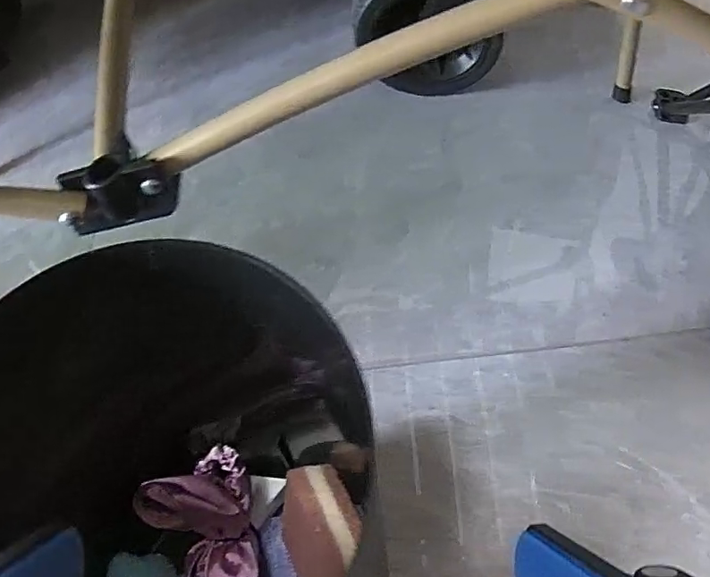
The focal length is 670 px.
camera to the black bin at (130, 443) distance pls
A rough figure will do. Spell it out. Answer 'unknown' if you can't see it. Seventeen inches.
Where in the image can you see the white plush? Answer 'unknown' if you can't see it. unknown
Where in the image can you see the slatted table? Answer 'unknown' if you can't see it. unknown
